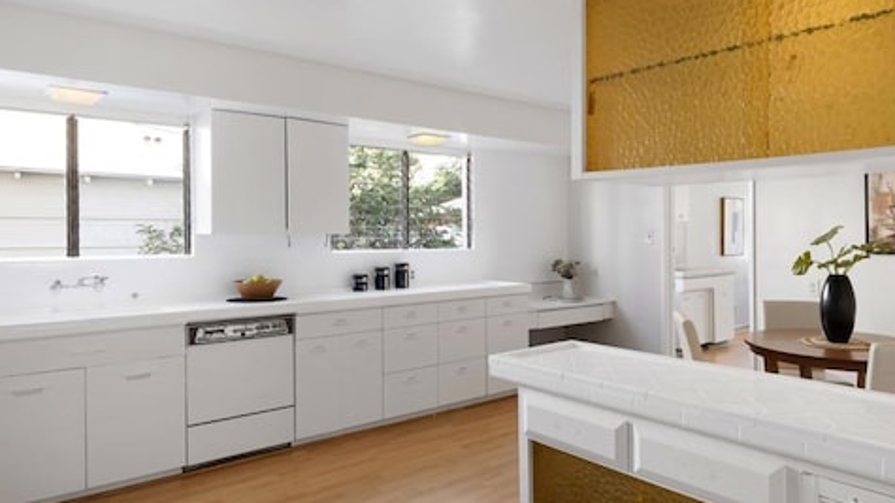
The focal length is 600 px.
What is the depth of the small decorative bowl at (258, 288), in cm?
419.9
